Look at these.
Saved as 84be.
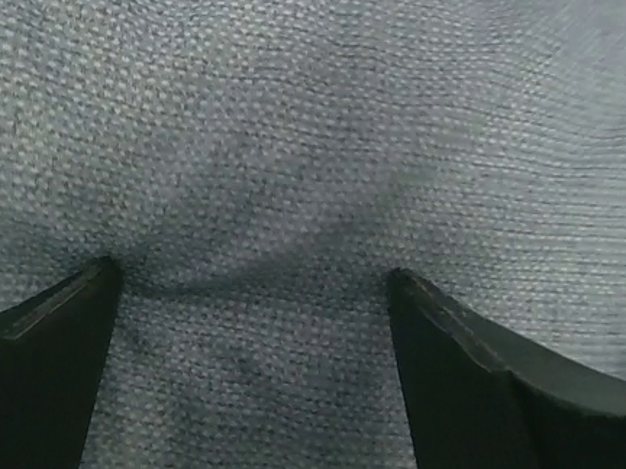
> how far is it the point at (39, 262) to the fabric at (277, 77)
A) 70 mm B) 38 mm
A
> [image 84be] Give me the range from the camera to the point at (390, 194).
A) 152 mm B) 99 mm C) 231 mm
A
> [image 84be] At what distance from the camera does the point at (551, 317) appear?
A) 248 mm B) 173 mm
B
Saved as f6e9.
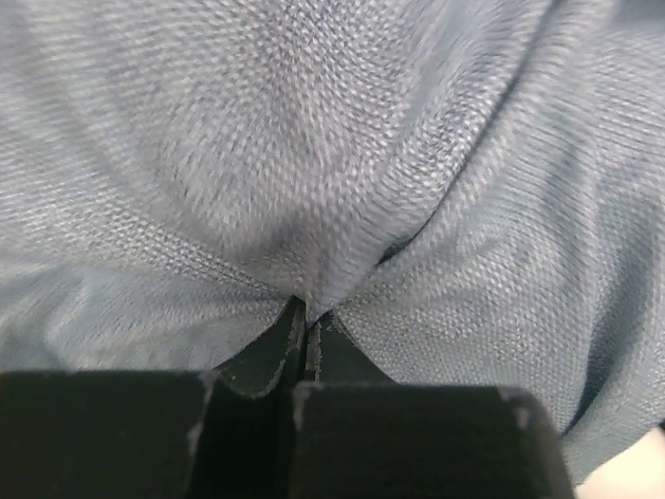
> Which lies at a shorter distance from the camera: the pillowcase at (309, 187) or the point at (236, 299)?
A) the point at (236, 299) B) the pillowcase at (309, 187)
B
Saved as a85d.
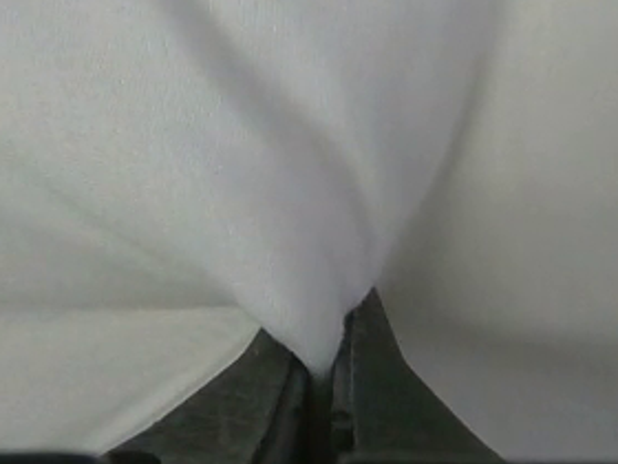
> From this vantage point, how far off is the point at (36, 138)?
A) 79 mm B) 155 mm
B
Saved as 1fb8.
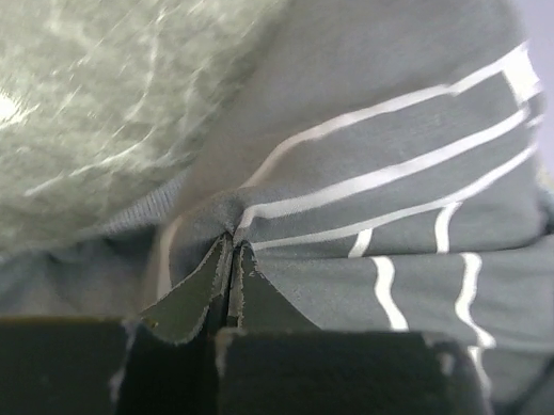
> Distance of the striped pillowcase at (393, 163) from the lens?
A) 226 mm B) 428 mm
A
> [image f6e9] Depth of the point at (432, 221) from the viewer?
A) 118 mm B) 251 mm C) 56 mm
A
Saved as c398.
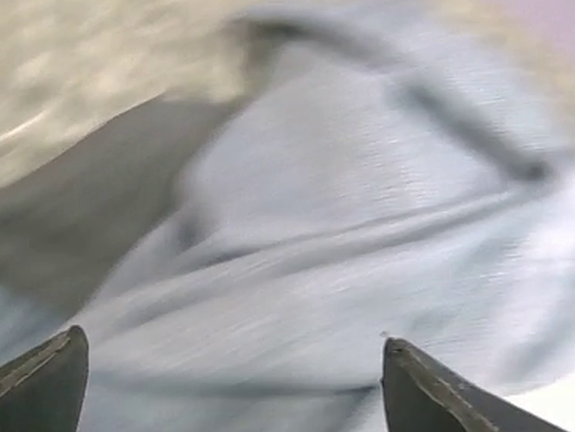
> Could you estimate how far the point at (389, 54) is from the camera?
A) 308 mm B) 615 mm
A
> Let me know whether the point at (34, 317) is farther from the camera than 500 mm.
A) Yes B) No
B
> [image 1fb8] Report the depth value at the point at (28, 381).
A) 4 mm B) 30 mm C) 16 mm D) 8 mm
B
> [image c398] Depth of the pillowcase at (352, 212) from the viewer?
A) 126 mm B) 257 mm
B
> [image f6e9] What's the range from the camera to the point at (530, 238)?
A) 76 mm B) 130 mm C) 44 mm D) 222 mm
B
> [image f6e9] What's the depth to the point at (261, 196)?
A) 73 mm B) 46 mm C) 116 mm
C
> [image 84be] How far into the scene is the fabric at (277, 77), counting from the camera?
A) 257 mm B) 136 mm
B
